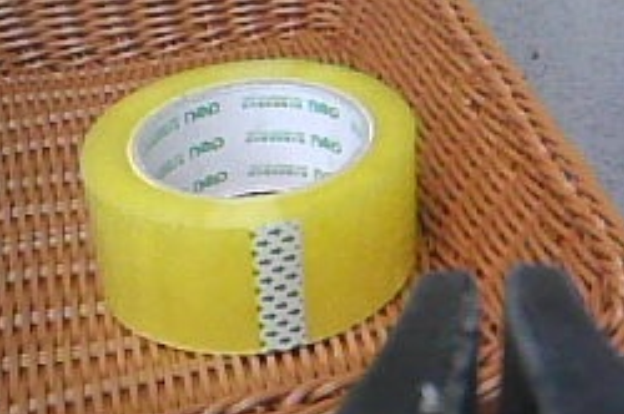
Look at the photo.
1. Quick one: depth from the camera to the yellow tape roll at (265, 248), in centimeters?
37.4 cm
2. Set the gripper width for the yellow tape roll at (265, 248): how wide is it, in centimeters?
10.2 cm
